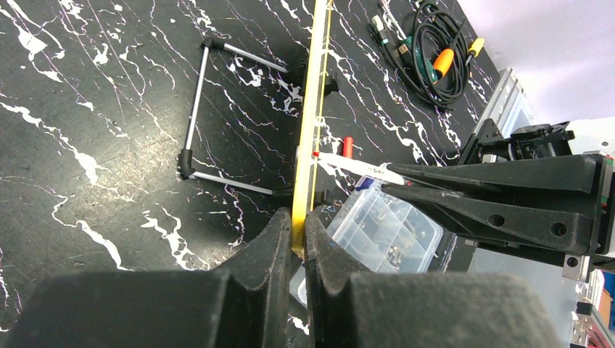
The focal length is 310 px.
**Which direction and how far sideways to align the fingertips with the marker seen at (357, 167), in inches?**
I'd say 1.7 in right.

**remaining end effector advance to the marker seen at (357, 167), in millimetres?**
Around 71 mm forward.

